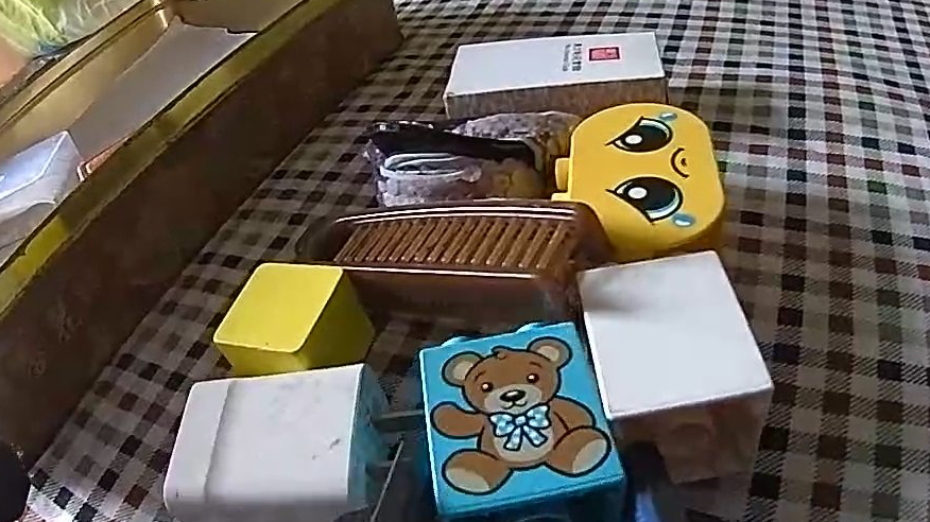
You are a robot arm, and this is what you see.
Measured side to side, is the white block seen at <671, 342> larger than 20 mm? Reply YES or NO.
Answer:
YES
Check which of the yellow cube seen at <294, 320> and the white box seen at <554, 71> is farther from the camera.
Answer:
white box
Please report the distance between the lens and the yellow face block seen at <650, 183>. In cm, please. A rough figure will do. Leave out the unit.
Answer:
15
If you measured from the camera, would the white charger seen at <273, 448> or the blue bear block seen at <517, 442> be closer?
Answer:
blue bear block
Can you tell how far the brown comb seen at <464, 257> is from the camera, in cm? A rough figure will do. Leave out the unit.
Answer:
15
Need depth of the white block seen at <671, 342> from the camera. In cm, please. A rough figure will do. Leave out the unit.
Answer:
12
